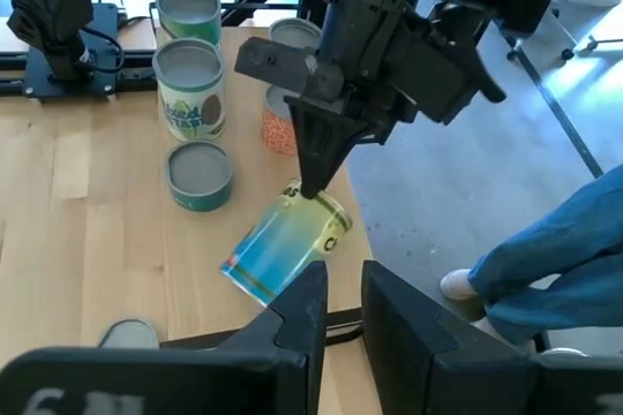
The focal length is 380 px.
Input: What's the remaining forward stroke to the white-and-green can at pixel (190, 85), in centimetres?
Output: 25.7 cm
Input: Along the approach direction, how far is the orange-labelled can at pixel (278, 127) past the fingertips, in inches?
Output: 11.6 in
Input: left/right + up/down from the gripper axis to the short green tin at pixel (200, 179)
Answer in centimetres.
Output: left: 11.3 cm, down: 3.8 cm
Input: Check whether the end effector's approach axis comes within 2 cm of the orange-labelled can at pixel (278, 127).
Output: no
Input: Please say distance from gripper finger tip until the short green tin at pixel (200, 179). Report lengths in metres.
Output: 0.276 m
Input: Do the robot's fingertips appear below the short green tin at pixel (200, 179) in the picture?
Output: yes
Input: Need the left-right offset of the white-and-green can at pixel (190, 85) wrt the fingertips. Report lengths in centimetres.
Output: left: 11.5 cm
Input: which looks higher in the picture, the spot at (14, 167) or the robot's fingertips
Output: the spot at (14, 167)
